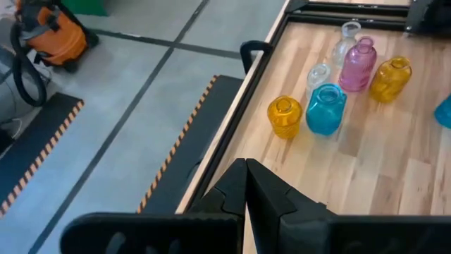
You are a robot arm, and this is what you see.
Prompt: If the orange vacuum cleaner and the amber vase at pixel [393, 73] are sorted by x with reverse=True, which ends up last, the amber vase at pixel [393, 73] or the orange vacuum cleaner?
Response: the orange vacuum cleaner

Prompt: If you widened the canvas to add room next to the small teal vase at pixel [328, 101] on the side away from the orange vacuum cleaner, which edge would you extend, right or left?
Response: right

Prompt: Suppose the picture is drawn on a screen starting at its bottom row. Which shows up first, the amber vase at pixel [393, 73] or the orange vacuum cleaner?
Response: the amber vase

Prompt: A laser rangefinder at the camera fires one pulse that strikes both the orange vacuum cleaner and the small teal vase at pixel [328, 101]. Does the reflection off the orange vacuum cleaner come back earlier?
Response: no

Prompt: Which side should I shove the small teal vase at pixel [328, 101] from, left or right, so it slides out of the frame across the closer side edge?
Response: left

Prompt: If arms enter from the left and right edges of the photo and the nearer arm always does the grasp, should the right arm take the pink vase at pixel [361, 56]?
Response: yes

